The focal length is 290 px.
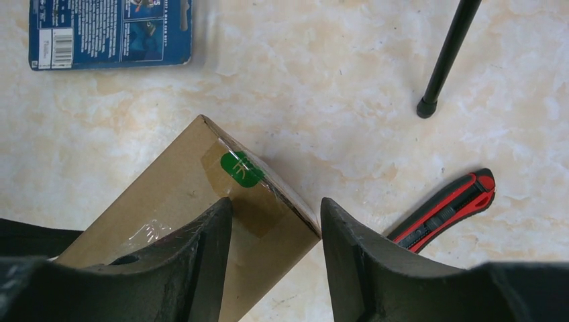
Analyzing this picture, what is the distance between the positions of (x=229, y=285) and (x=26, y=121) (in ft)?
1.225

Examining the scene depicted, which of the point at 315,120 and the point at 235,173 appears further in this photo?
the point at 315,120

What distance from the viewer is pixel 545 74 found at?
0.314 metres

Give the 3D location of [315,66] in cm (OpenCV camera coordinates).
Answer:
(3.5, -11.0, 33.1)

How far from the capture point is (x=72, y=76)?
35.2 cm

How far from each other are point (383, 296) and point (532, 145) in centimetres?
35.5

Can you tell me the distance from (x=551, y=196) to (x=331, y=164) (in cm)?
24.0

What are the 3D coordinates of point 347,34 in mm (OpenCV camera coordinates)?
(71, -147, 330)

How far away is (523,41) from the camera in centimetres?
31.6

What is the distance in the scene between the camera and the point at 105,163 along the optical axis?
34.7 cm

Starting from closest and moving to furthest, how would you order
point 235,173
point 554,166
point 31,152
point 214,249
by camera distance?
point 214,249 → point 235,173 → point 554,166 → point 31,152

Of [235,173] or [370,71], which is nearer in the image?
[235,173]

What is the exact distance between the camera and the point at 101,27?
32.1 cm

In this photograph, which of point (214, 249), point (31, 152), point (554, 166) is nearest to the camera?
point (214, 249)

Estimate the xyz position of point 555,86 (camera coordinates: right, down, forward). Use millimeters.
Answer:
(295, -84, 313)

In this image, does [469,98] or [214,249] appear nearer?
[214,249]

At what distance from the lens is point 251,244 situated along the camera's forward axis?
5.86 inches

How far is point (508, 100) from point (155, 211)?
0.367m

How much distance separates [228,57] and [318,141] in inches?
5.67

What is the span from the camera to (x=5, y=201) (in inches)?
13.97

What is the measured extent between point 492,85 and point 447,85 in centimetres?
4.9

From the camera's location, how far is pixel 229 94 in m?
0.338

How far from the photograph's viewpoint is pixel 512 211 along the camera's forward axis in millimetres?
313
